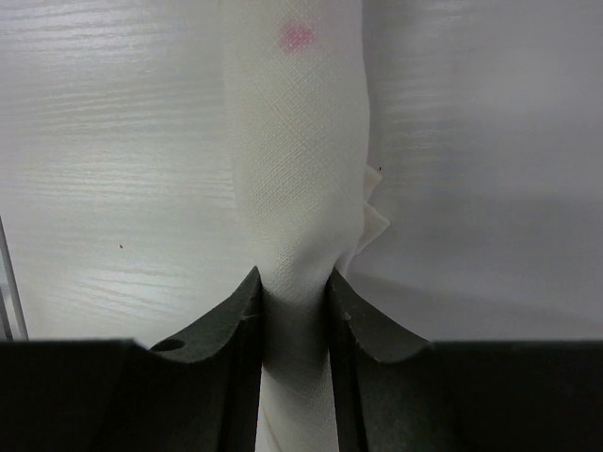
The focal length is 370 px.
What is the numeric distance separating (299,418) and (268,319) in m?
0.040

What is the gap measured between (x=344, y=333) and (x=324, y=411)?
2.50 inches

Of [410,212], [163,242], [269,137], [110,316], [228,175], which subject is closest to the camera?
[269,137]

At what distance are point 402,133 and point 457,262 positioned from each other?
0.051 metres

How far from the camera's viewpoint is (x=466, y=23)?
0.373 feet

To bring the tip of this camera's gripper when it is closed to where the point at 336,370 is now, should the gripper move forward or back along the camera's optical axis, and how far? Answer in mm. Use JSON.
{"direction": "back", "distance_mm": 47}

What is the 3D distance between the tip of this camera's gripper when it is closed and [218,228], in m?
0.044

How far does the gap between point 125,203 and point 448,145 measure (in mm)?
149

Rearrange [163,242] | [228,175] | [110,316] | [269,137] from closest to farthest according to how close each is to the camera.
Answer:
[269,137] < [228,175] < [163,242] < [110,316]

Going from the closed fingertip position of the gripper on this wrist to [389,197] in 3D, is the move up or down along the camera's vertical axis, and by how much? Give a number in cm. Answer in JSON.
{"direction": "up", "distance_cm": 3.2}

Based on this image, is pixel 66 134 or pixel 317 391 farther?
pixel 66 134

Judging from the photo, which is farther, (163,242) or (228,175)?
(163,242)

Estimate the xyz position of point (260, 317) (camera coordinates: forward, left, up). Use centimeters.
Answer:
(11.7, 1.2, -2.9)

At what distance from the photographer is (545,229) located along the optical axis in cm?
12.1

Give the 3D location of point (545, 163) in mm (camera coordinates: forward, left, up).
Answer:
(116, -78, 20)

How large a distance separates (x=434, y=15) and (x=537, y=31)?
0.030 m

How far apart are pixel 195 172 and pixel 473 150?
11.2cm

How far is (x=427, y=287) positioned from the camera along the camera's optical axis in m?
0.140

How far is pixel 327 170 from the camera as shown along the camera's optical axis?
0.367 ft

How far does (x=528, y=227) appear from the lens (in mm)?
122

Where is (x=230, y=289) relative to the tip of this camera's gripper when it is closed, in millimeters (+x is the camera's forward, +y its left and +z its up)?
(24, 31, -9)

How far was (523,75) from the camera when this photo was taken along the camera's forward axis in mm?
112

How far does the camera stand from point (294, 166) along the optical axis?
0.112m

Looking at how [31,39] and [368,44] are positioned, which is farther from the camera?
[31,39]

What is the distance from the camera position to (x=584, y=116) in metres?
0.109

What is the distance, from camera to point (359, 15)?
115 mm

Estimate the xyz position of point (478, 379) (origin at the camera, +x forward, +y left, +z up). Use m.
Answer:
(0.032, -0.016, -0.013)
